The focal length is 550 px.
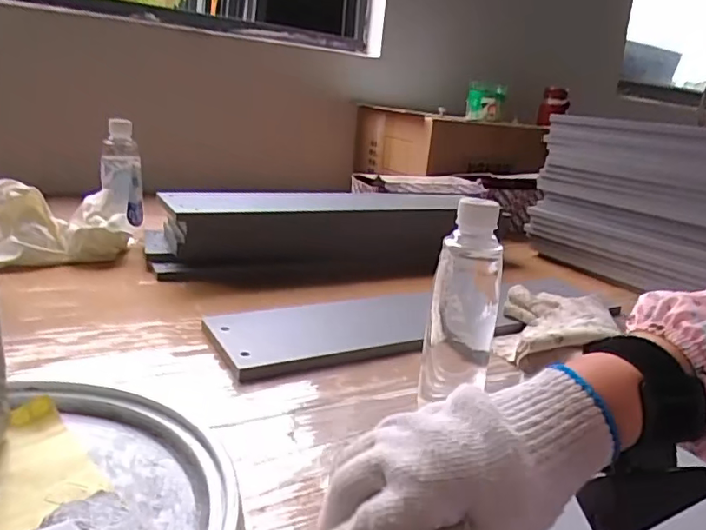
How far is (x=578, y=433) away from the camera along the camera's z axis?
0.253m

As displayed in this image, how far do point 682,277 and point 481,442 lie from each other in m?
0.828

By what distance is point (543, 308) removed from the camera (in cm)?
69.7

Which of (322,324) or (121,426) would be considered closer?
(121,426)

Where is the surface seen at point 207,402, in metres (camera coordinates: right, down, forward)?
(-0.122, 0.116, 0.472)

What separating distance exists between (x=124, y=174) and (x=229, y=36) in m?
0.804

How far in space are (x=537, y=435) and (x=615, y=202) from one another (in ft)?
2.656

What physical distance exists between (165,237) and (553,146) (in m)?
0.690

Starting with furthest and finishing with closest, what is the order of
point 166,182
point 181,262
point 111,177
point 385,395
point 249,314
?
point 166,182
point 111,177
point 181,262
point 249,314
point 385,395

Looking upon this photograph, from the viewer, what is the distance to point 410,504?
236 millimetres

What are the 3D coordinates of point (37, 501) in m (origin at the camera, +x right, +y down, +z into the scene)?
(-0.178, 0.134, 0.323)

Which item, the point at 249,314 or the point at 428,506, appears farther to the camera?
the point at 249,314

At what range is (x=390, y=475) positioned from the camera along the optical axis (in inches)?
9.72

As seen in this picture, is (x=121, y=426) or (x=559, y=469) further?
(x=121, y=426)

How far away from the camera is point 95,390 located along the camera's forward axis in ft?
1.376

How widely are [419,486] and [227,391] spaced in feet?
0.974

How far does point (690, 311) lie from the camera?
0.931 ft

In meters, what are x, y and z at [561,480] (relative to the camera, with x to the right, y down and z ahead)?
(0.094, 0.097, 0.246)

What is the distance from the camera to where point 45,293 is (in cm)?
70.7

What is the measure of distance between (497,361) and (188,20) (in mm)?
1397

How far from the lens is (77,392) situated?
0.419 metres

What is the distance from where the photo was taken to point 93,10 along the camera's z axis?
1454 mm

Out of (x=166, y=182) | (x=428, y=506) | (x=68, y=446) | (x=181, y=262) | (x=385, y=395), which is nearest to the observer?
(x=428, y=506)
